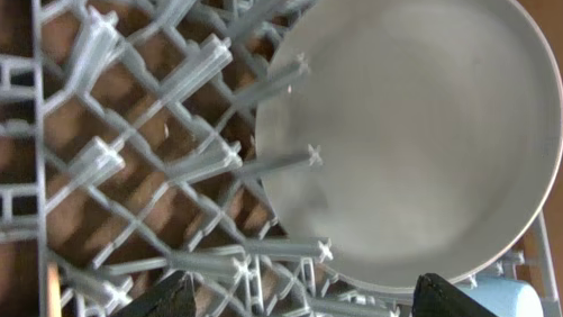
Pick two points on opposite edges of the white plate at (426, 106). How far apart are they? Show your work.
Physical span ≈ 18.9 cm
Edge pixels: (289, 32), (533, 217)
Span in pixels = √((533 − 289)² + (217 − 32)²) = 306 px
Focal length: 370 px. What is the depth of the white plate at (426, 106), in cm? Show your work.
Distance = focal length × physical span ÷ span in pixels = 370 × 18.9 ÷ 306 = 22.9 cm
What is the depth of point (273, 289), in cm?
27.2
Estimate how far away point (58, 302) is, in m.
0.18
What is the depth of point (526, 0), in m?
0.60
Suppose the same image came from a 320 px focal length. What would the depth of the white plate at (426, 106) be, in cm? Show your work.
Distance = focal length × physical span ÷ span in pixels = 320 × 18.9 ÷ 306 = 19.8 cm
